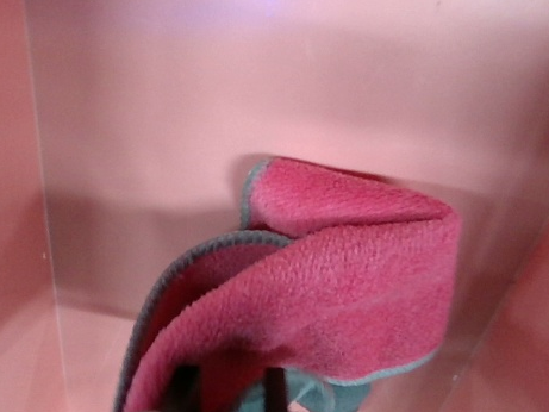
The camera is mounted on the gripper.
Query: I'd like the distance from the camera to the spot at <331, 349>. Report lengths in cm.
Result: roughly 17.6 centimetres
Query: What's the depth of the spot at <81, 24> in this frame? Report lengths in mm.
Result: roughly 163 millimetres
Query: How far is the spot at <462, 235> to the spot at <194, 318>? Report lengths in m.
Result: roughly 0.124 metres
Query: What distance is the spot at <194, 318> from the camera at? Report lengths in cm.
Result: roughly 15.1 centimetres
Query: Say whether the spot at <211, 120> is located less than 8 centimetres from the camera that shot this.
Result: nope
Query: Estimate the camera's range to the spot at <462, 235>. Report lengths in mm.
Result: roughly 204 millimetres
